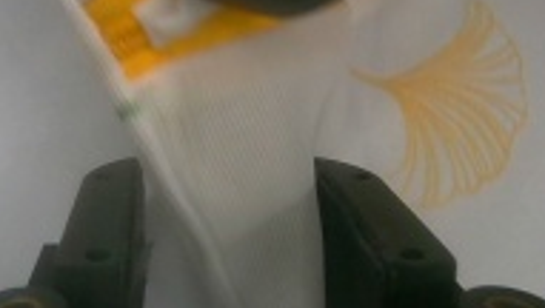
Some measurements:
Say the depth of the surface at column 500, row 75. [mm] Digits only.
163
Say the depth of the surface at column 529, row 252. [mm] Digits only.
151
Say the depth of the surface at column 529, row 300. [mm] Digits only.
71
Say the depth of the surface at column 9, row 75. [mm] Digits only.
121
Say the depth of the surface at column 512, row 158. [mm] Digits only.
157
